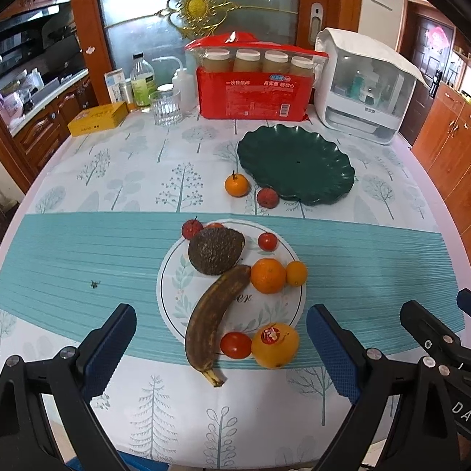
how far is it the empty green plate near (297, 163) to the yellow box near (98, 118)
[centimetres] Answer: 56.4
Find the distance between the dark avocado near (213, 252) and the camera. [centimetres] Answer: 26.5
Need the farther of the red fruit near (268, 198) and the stickered orange near (275, 344) from the camera. Answer: red fruit
Need to know the nearer one: the brown banana near (213, 315) or the white cabinet box near (362, 83). Answer: brown banana
Kindly provide the distance between the brown banana near (213, 315) and the tangerine near (236, 185). [centimetres] Answer: 21.0
Judging by the image, how wide do you think the tangerine near (236, 185) is in centimetres? Answer: 4.3
